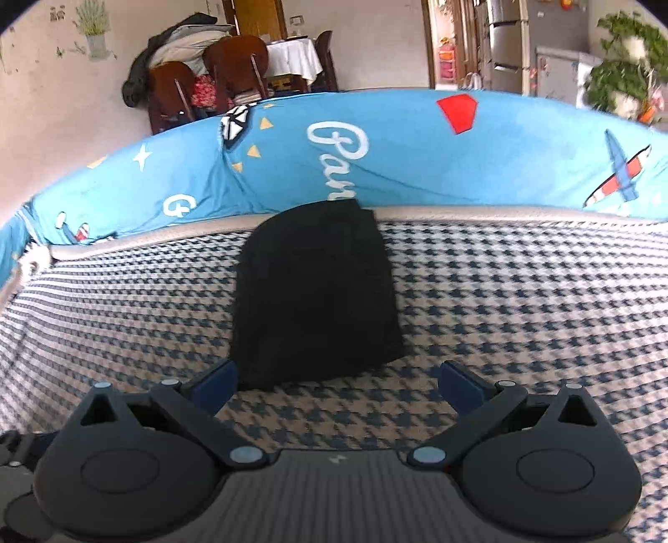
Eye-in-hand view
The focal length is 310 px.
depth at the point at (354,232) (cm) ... 31.6
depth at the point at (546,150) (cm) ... 34.8
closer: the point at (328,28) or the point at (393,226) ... point at (393,226)
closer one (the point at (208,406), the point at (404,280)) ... point at (208,406)
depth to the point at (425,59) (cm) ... 300.7
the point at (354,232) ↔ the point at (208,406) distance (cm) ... 24.6
